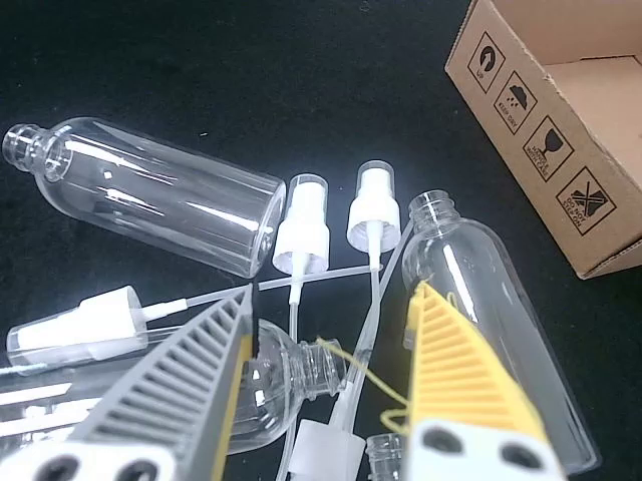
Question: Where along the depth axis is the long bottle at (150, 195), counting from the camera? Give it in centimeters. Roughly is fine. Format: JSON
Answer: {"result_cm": 18}

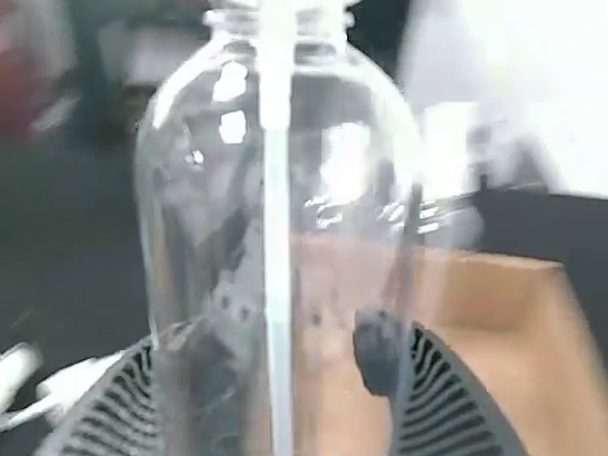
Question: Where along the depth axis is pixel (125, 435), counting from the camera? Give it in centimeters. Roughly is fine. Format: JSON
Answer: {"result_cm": 12}

